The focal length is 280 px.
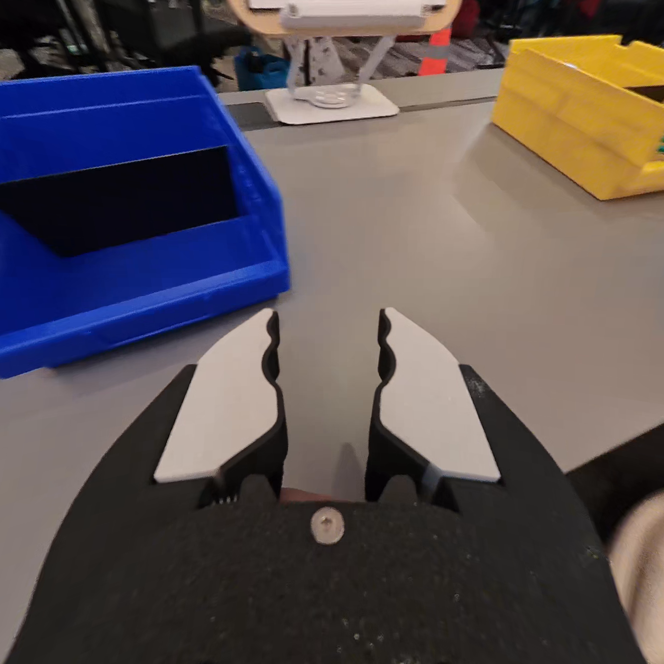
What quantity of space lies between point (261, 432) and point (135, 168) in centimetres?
28.8

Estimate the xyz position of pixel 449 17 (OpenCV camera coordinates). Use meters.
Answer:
(0.176, -0.472, 0.418)

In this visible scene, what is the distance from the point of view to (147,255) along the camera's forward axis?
0.29m

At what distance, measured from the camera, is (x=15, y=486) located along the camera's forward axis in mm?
172

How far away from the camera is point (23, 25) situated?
162.7 centimetres

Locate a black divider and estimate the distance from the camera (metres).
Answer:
(118, 194), 0.255 metres

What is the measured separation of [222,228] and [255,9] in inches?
11.58

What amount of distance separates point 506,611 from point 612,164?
512 millimetres

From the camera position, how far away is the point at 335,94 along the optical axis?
53.0 centimetres

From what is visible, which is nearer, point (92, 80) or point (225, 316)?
point (225, 316)

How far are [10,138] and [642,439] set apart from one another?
2.268 ft

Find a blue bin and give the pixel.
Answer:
(144, 287)

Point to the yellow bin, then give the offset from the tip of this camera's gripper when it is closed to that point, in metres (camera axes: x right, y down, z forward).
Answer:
[574,136], offset (0.332, -0.256, 0.236)

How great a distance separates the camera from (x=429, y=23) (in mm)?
413

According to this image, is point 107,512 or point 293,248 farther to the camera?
point 293,248

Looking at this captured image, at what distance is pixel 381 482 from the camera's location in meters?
0.18

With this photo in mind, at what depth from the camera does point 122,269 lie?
274 millimetres

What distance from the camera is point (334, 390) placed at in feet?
0.70

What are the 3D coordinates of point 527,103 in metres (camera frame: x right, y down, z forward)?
(0.299, -0.349, 0.426)

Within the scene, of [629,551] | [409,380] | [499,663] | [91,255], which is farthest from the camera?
[91,255]
